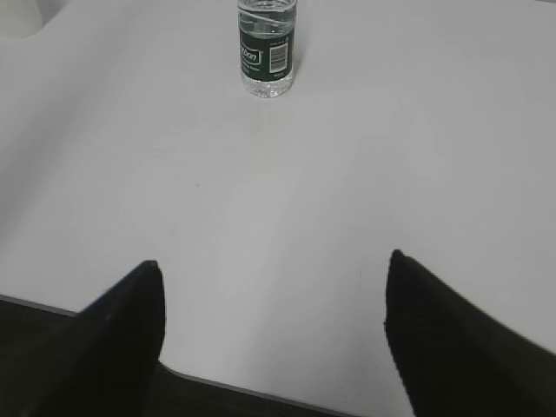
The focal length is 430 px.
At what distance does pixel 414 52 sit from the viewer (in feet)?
1.78

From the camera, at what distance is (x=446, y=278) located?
14.36 inches

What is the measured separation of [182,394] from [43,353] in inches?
10.42

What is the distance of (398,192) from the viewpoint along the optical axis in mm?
416

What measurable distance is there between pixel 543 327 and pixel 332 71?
34.0cm

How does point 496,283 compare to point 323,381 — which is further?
point 496,283

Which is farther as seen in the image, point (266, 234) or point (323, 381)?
point (266, 234)

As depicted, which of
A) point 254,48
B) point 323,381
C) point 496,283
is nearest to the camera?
point 323,381

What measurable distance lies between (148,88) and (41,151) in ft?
0.43

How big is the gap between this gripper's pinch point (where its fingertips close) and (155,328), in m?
0.03

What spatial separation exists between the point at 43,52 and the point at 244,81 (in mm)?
248

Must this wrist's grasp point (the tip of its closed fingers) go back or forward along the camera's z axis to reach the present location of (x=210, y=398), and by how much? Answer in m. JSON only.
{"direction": "forward", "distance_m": 0.190}

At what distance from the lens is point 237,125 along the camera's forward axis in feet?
1.50

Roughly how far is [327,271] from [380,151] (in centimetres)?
15.1

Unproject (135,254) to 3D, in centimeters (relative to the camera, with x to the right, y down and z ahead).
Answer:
(-12.4, 5.3, 36.7)

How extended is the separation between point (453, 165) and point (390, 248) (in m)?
0.12

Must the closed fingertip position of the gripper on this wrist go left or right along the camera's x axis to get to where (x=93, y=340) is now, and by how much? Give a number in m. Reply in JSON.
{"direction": "left", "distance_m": 0.033}

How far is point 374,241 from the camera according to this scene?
15.07 inches

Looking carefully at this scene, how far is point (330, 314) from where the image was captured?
0.34 m

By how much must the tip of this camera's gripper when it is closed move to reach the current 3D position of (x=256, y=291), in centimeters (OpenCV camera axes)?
(-1.8, 5.6, 23.1)

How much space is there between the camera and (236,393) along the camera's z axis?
314mm

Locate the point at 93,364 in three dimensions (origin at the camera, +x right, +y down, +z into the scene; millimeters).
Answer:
(-34, 31, 78)

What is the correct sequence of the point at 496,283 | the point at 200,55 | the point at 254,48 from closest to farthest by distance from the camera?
the point at 496,283 < the point at 254,48 < the point at 200,55

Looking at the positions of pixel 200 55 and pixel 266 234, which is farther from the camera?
pixel 200 55

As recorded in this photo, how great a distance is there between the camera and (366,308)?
0.35 m

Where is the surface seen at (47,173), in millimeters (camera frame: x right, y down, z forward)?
(-223, -18, 411)

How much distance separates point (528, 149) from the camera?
0.45m
